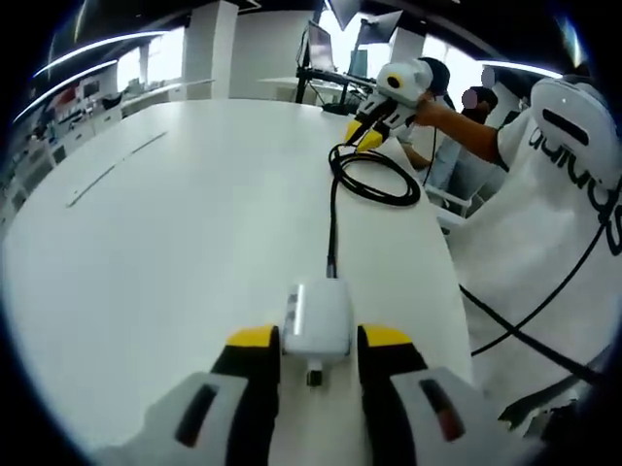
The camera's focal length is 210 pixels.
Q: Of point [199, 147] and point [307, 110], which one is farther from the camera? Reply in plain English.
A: Depth comparison of point [307, 110] and point [199, 147]: the farther is point [307, 110].
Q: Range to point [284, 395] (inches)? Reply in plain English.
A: In this image, the depth of point [284, 395] is roughly 3.7 inches.
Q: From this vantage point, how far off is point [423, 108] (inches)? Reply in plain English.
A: In this image, the depth of point [423, 108] is roughly 11.0 inches.
